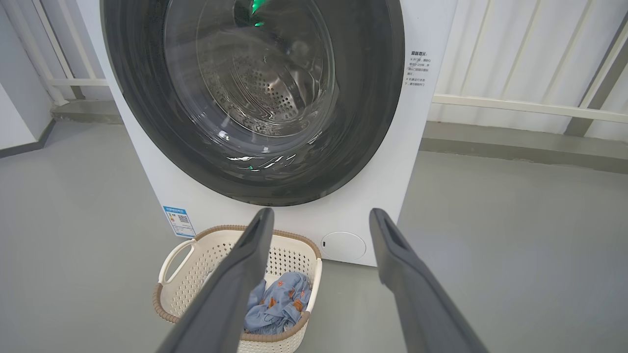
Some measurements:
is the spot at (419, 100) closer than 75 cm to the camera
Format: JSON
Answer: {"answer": true}
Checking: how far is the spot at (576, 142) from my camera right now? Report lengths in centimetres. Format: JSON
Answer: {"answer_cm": 113.9}
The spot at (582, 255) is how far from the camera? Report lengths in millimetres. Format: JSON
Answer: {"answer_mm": 639}
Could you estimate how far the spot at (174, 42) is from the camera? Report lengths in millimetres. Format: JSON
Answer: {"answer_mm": 397}
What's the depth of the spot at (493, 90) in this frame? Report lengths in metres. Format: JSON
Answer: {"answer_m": 1.116}
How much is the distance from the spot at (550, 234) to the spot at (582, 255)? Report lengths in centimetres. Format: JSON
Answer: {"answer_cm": 8.9}
